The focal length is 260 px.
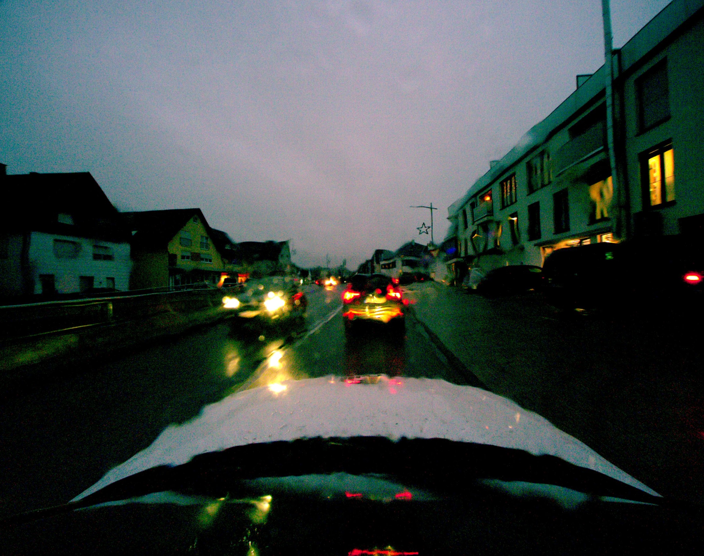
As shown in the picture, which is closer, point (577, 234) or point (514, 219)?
point (577, 234)

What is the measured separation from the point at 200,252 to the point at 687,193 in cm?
4721

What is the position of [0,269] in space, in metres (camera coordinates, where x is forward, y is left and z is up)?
(21.43, 29.00, 0.56)

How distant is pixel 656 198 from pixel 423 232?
16.8m

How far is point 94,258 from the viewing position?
26.8 metres

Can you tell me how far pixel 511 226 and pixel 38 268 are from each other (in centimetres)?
3884

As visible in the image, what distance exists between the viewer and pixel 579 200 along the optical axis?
14.1 metres

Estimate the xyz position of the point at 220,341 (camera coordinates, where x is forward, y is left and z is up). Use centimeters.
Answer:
(665, 344, -162)

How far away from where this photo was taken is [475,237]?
28418mm

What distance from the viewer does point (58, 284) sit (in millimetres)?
23193

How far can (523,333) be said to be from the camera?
6297mm

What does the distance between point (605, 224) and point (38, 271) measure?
129ft

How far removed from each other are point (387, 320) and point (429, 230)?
21008 mm

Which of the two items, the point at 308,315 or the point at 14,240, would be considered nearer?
the point at 308,315

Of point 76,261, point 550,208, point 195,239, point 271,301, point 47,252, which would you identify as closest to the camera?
point 271,301

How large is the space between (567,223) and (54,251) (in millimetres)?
39326

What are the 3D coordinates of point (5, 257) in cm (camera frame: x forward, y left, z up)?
(2138, 2850, 153)

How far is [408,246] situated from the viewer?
78.3 m

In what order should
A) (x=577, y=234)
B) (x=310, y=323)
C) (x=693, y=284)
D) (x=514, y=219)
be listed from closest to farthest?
(x=693, y=284)
(x=310, y=323)
(x=577, y=234)
(x=514, y=219)

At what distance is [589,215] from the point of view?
13.5m

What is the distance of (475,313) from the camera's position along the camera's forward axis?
9244 millimetres

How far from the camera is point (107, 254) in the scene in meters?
27.8

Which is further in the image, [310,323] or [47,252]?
[47,252]
